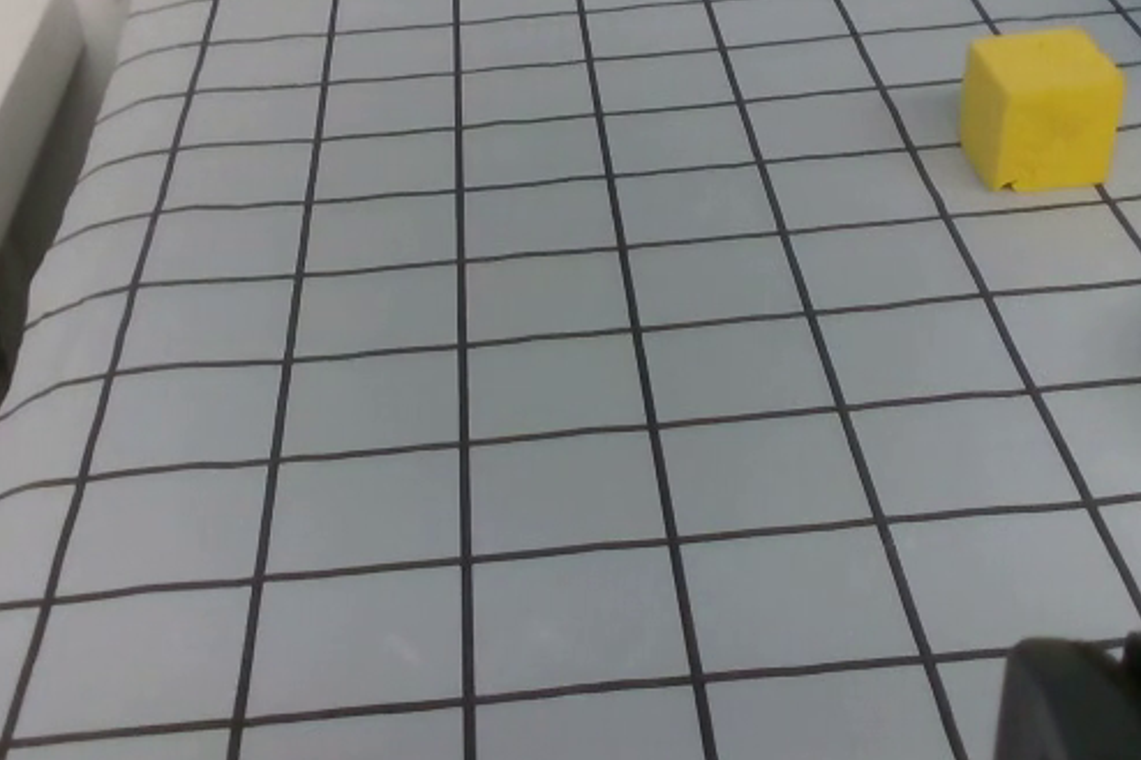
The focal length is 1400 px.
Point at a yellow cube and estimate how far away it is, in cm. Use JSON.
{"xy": [1042, 91], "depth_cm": 44.2}
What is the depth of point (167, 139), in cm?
53.6
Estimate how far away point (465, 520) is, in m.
0.36
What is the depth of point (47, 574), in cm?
36.0
